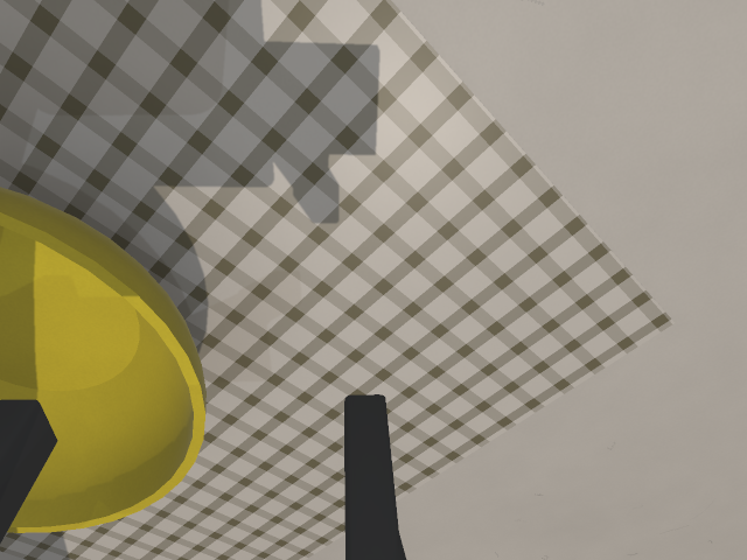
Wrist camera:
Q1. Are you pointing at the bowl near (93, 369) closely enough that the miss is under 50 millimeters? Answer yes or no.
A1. no

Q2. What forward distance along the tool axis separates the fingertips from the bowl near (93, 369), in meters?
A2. 0.059 meters

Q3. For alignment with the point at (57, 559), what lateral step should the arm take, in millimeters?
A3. left: 109 millimeters

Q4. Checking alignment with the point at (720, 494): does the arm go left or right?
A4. right

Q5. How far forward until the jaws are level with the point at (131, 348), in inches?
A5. 2.3 inches

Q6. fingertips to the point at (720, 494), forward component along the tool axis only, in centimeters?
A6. 6.3 centimeters

